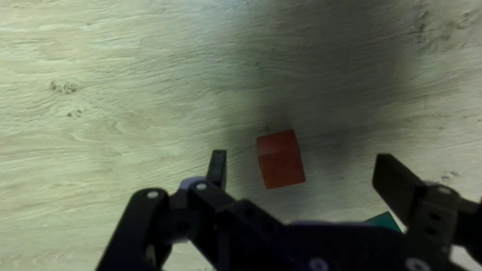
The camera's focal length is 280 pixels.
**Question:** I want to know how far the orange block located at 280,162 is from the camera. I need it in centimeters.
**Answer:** 25.8 centimeters.

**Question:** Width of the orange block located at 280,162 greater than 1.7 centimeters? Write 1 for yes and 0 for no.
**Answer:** 1

